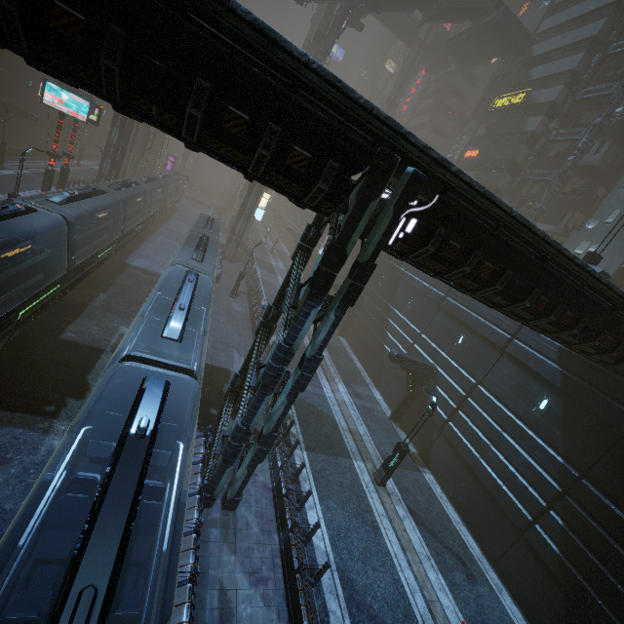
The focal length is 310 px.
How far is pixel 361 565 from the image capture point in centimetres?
1138

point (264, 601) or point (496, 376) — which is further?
point (496, 376)

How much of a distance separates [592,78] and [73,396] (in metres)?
48.7

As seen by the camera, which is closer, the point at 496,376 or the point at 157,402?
the point at 157,402

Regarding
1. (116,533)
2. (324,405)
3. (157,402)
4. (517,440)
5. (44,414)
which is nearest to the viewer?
(116,533)

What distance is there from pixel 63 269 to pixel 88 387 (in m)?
5.74

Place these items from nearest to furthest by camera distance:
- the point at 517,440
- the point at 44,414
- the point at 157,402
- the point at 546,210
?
1. the point at 157,402
2. the point at 44,414
3. the point at 517,440
4. the point at 546,210

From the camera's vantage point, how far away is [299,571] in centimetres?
929

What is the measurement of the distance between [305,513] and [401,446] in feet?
17.8

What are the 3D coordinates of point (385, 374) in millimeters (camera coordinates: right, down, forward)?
(5961, 5093, 25266)

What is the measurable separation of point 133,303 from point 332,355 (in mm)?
15912

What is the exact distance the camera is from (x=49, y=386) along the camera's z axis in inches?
512

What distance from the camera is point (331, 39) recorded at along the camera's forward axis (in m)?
32.9

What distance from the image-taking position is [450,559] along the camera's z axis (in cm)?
1359

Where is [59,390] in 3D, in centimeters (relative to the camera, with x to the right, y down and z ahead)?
(-1056, 329, 1307)

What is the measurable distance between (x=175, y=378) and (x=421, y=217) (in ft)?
25.1

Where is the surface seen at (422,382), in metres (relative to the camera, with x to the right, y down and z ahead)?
(7.38, 4.71, 20.80)

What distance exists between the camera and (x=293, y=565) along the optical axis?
9555 millimetres

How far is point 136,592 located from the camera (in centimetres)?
507

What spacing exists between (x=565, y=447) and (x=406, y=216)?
13137mm

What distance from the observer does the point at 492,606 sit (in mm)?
12461

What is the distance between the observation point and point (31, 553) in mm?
6516

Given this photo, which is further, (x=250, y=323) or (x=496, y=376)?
(x=250, y=323)
